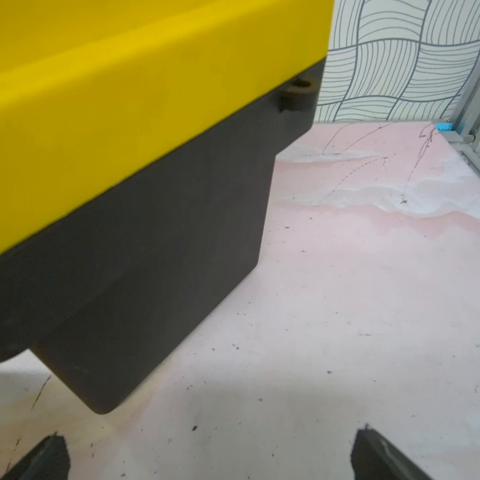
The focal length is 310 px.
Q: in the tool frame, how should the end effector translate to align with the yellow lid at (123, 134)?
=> Left by 2.1 cm; up by 8.2 cm.
